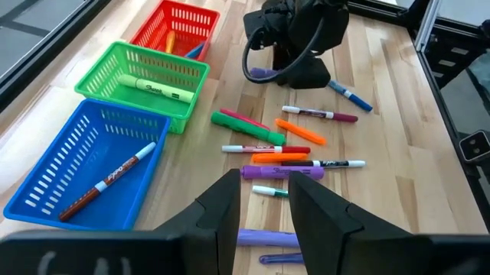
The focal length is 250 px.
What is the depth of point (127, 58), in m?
0.393
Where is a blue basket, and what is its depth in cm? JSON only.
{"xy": [108, 131], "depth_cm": 34.5}
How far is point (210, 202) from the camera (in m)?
0.072
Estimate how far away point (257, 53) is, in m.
0.517
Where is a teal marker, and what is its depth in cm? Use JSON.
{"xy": [264, 190], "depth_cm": 33.9}
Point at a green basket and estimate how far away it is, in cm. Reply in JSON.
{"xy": [178, 72], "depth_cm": 39.8}
